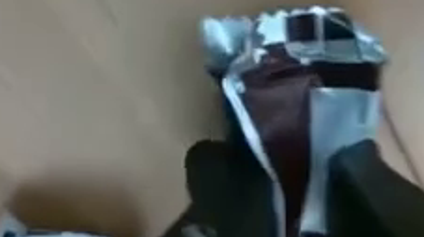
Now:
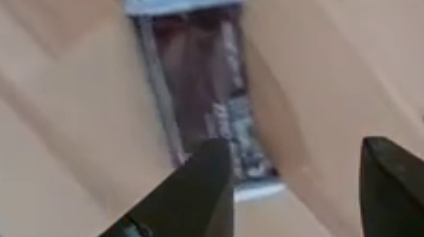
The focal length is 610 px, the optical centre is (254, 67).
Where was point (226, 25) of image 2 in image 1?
out of view
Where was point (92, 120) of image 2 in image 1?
out of view
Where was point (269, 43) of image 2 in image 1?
out of view
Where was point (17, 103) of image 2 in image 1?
out of view
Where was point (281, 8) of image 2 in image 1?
out of view
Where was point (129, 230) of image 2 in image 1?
on the gripper
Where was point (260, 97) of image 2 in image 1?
out of view
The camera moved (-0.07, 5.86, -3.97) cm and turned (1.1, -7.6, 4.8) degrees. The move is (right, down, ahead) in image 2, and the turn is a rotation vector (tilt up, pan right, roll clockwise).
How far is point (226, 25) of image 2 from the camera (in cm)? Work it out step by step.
Same point in image 1: out of view, so can't triangulate
Depth by eye ~ 16.0 cm
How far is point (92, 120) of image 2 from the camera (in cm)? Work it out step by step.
Same point in image 1: out of view, so can't triangulate
Depth by eye ~ 19.0 cm
